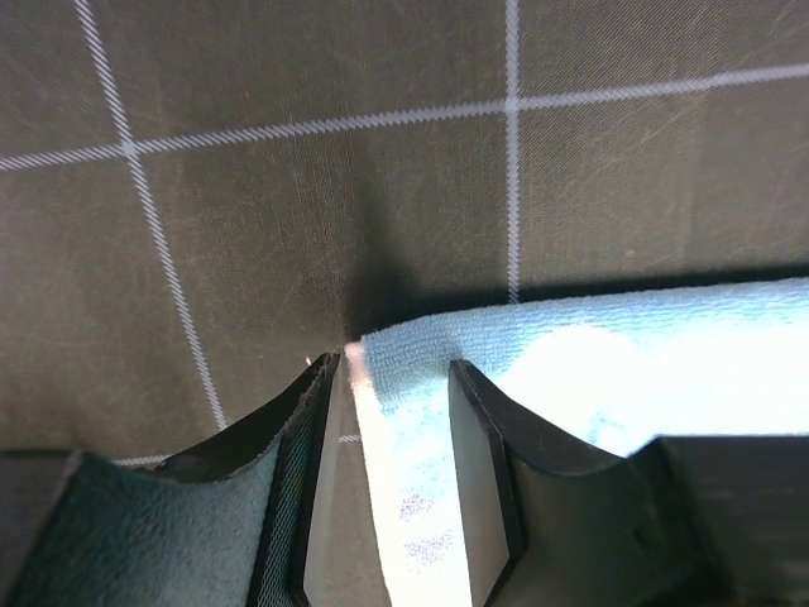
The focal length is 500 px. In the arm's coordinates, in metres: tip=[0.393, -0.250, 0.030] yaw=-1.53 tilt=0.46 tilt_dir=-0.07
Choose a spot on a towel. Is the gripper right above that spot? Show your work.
Towel: at (625, 369)
Spot straight below the gripper: (393, 358)
Error right in the picture ≈ 0.077 m
Error up in the picture ≈ -0.008 m
Picture right, in the arm's axes = (cos(yaw), sin(yaw)) = (cos(-1.53), sin(-1.53)) = (0.041, -0.999)
Picture up, in the arm's axes = (-sin(yaw), cos(yaw)) = (0.999, 0.041)
Move = error right · picture right + error up · picture up = 0.077 · (0.041, -0.999) + (-0.008) · (0.999, 0.041) = (-0.005, -0.077) m
New position = tip + move = (0.393, -0.250) + (-0.005, -0.077) = (0.388, -0.327) m
Distance to move = √((-0.005)² + (-0.077)²) = 0.077 m
Lined up (within 0.02 m)? 0.077 ≥ 0.02, so no
